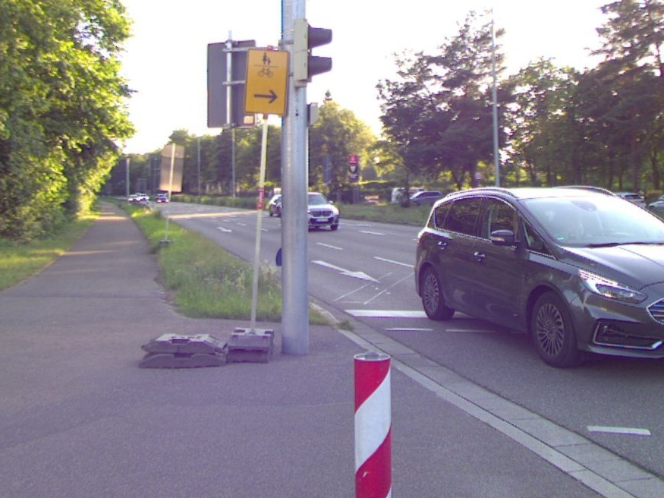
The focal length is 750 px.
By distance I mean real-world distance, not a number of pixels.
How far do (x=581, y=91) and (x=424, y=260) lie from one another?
66.9 metres

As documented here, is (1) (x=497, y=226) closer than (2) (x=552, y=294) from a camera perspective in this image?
No

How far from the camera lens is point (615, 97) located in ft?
221

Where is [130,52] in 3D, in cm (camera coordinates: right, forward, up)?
(-796, 2916, 746)

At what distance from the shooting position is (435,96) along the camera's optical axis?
58224 mm

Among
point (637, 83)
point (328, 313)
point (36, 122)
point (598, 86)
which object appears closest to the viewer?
point (328, 313)

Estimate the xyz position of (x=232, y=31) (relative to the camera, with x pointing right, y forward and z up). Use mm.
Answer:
(-1055, 7831, 2215)

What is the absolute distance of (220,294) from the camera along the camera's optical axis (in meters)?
11.1

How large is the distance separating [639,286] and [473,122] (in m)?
56.4

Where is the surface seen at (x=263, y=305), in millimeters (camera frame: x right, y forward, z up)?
(-902, 9983, -712)

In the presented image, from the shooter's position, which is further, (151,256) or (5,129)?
(151,256)

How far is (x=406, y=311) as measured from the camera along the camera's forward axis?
10260mm

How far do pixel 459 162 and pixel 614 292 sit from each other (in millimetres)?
47844

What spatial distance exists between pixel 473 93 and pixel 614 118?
37.4ft

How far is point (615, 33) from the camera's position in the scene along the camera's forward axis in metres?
65.5

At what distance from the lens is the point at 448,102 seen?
6153cm

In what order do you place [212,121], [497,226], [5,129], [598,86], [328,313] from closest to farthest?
[212,121] → [497,226] → [328,313] → [5,129] → [598,86]

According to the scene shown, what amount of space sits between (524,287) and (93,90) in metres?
21.3

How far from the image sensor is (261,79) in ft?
24.0

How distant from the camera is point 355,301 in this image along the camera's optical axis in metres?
11.4

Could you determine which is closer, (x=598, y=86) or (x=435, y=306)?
(x=435, y=306)

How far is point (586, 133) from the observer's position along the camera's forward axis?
229 feet

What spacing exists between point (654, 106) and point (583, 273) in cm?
6922
